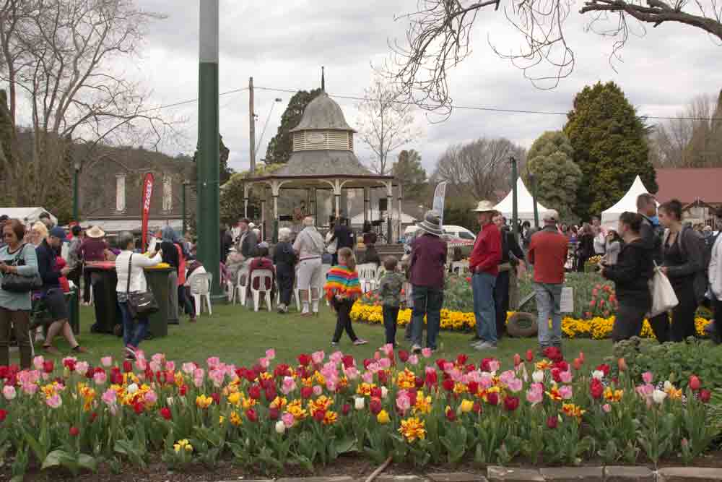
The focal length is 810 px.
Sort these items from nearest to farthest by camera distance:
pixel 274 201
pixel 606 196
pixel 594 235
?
pixel 594 235
pixel 274 201
pixel 606 196

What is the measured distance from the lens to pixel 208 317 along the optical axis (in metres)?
14.2

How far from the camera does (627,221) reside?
7723 millimetres

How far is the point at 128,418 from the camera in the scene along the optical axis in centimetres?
535

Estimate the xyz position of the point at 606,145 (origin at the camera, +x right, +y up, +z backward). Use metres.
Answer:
(15.70, 6.08, -51.88)

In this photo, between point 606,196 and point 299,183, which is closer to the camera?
point 299,183

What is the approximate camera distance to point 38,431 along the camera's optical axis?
5.13m

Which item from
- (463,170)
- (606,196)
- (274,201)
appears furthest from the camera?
(463,170)

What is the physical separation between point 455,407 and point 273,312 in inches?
393

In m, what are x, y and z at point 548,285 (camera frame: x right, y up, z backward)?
(2.19, -0.52, -9.52)

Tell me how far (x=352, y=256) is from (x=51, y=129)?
81.2 ft

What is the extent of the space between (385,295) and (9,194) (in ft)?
97.4

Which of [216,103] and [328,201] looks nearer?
[216,103]

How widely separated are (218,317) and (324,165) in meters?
20.6

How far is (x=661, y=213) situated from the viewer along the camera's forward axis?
816 centimetres

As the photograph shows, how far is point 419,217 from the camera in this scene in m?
77.8

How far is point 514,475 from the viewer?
15.8 ft

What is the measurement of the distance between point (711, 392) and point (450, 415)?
6.87ft

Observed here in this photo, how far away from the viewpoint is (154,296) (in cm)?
1174

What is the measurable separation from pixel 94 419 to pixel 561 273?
233 inches

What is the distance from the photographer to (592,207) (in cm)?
5203

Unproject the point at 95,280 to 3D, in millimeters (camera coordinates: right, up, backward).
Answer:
(-3939, -579, -12062)
